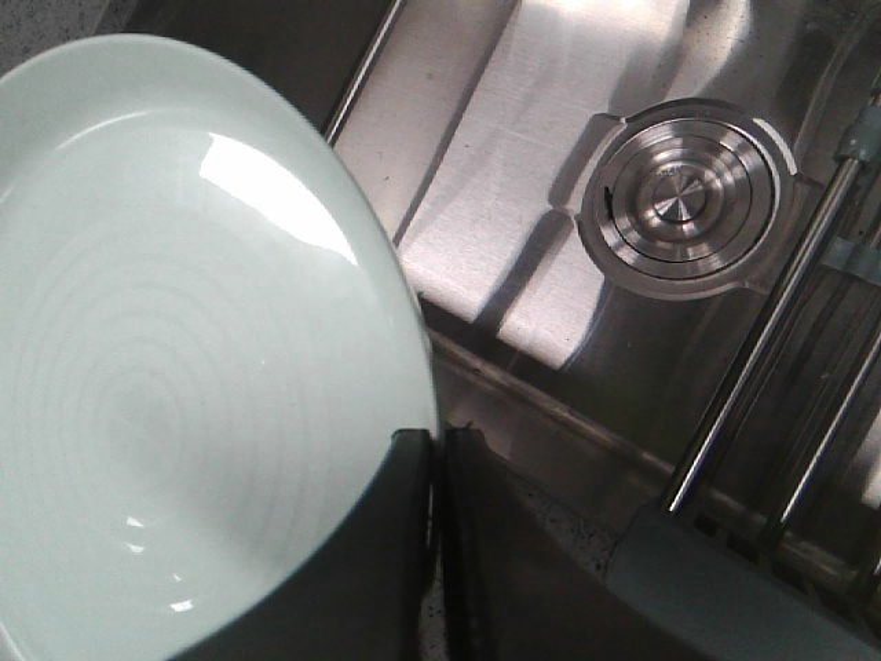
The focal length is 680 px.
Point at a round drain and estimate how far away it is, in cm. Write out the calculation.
Position in the image: (683, 192)
Endpoints: (592, 180), (769, 227)
Apparent size = √((769 − 592)² + (227 − 180)²) = 183 px
Actual size ≈ 11.8 cm
Depth = focal length × actual size / apparent size = 680 × 11.8 / 183 = 43.8 cm
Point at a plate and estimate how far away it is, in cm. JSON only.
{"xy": [215, 368], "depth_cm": 17.0}
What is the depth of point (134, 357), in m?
0.178
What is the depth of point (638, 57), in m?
0.485
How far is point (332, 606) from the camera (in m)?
0.067
